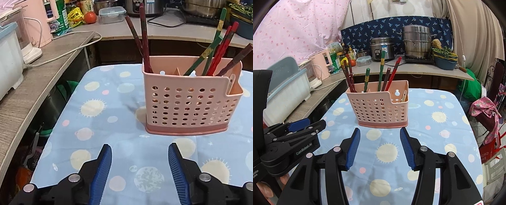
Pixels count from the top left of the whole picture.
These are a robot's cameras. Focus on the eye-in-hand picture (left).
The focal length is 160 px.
| pixel <191, 31> distance to camera | 67.4 centimetres |
| depth excess of the wooden side counter at <8, 119> over the blue planet-print cloth at <138, 183> | 6.0 centimetres |
| range to the vegetable bowl at <248, 22> | 55.4 centimetres |
| estimated 3D distance, the vegetable bowl at <248, 22> to the pink perforated utensil holder at <191, 103> | 70.7 centimetres |
| the pink kettle at <39, 14> camera distance | 54.6 centimetres |
| spatial distance the pink kettle at <39, 14> to the wooden side counter at <8, 119> | 48.7 centimetres |
| lens-to-pink perforated utensil holder at <191, 103> distance | 25.6 centimetres |
